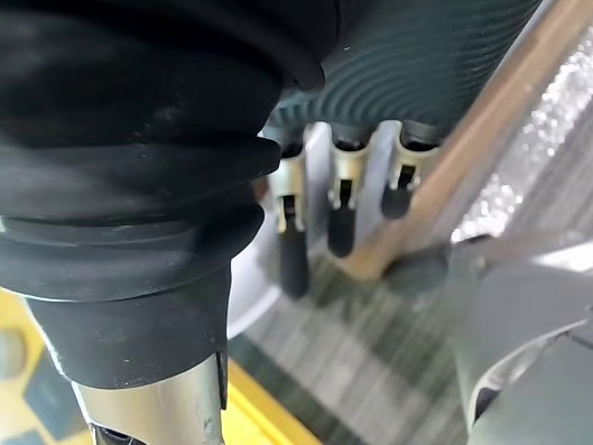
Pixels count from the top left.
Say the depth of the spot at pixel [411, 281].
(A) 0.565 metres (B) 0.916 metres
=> (A) 0.565 metres
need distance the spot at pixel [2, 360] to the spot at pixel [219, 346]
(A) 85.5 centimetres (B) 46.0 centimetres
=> (A) 85.5 centimetres
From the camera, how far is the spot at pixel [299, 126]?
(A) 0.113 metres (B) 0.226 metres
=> (A) 0.113 metres
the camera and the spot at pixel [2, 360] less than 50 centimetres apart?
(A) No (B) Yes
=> (A) No
